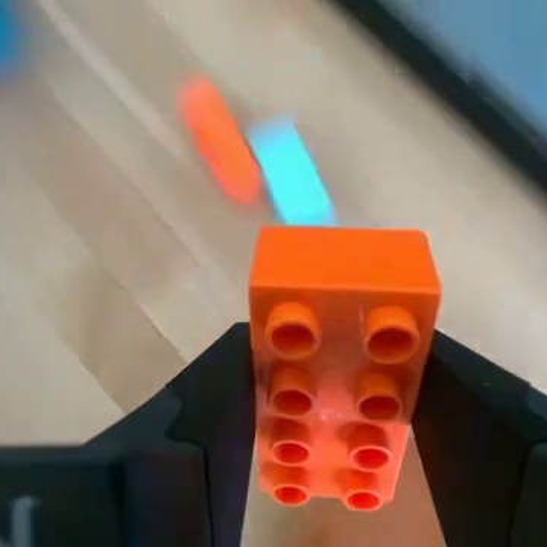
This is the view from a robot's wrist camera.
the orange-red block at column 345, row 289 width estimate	3.0 centimeters
